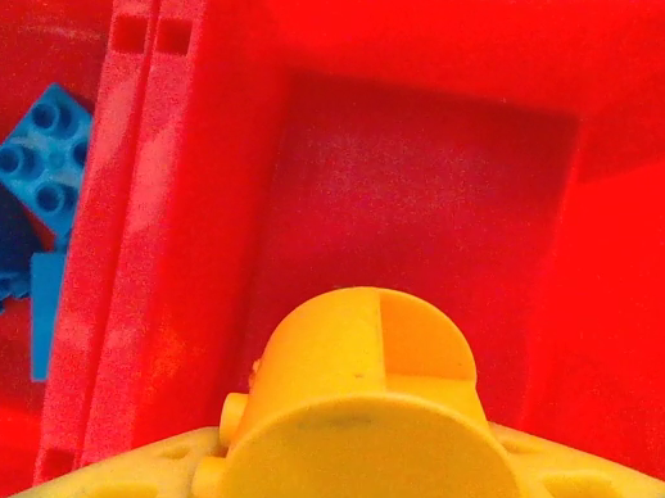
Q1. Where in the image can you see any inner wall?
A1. (x=218, y=218)

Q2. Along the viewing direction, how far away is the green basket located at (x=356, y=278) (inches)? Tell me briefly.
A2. There isn't a green basket in this view.

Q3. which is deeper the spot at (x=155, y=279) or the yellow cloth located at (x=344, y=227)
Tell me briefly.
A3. I don't see a yellow cloth.

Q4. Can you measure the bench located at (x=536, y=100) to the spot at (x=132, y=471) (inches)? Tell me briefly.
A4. I don't see any bench in this image.

